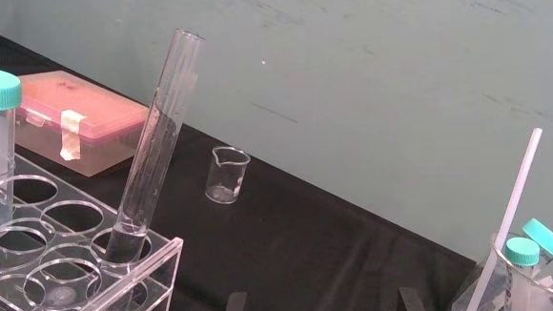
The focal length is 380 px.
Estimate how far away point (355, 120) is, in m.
0.732
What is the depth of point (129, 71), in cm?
87.6
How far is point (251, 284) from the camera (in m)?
0.307
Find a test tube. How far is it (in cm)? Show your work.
Pixel: (179, 77)
Endpoints: (118, 262), (193, 34)
Span in pixels = √((193 - 118)² + (262 - 34)²) = 240 px
Real span ≈ 12.7 cm
Depth = focal length × real span / span in pixels = 380 × 12.7 / 240 = 20.1 cm
